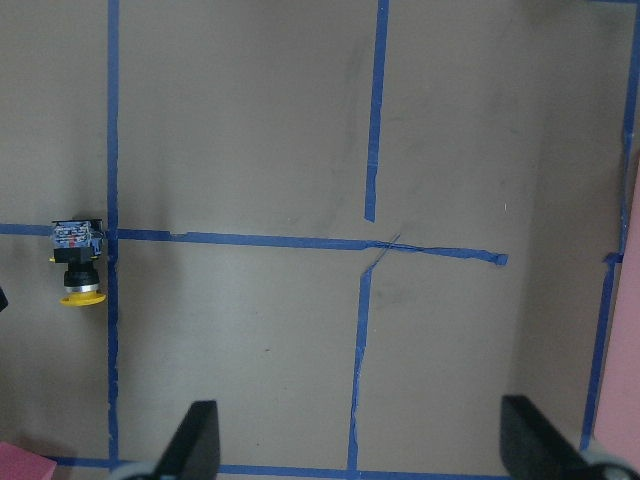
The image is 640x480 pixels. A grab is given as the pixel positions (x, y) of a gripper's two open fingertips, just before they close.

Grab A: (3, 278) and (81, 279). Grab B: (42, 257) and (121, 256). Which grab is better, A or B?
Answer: B

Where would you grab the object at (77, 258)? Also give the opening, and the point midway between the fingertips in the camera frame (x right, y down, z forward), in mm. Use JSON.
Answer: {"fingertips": [[44, 260], [122, 254]], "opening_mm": 74, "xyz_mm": [-224, 15, 436]}

